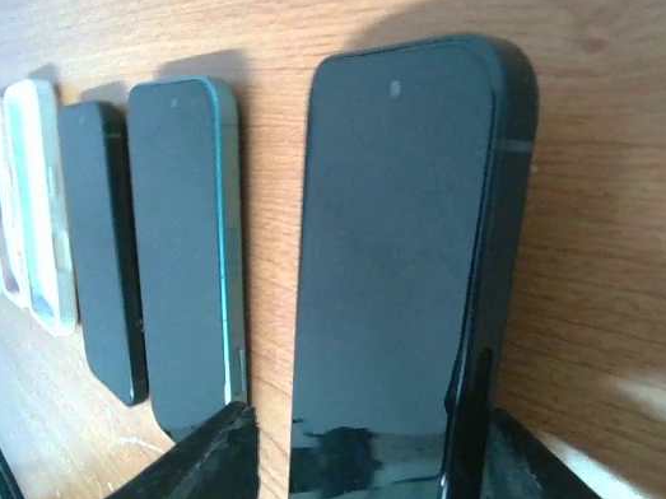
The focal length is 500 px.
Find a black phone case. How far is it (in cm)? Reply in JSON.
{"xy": [91, 125], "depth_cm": 22.1}
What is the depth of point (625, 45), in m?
0.079
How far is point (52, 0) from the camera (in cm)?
26.7
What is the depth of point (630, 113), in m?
0.080
